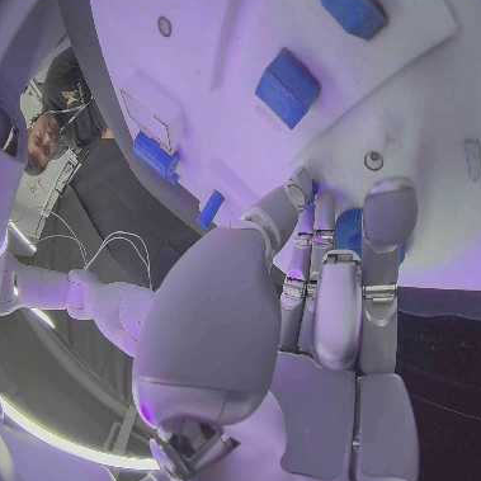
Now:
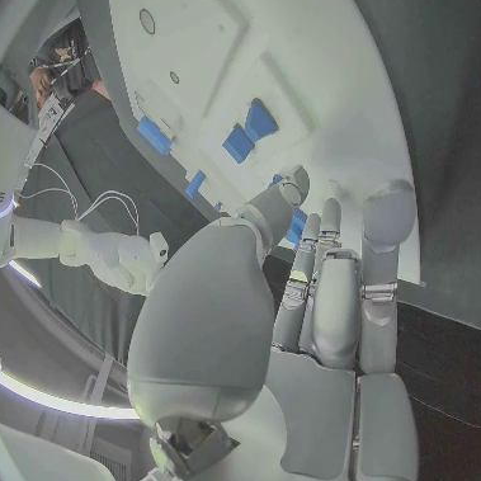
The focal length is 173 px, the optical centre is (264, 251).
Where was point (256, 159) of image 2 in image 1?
[317, 130]
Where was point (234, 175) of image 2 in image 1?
[263, 184]
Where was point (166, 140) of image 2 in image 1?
[169, 158]
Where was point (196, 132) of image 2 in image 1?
[204, 129]
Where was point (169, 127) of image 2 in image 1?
[166, 127]
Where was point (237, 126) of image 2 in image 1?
[282, 61]
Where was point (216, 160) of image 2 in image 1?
[237, 168]
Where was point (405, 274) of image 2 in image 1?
out of view
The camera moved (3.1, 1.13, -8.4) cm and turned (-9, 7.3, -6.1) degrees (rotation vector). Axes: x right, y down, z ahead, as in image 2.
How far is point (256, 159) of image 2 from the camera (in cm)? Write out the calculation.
Same point in image 1: (317, 130)
Lens distortion: too large to triangulate
Depth ≈ 15.8 cm
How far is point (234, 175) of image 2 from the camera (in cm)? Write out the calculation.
Same point in image 1: (263, 184)
Lens distortion: too large to triangulate
Depth ≈ 23.1 cm
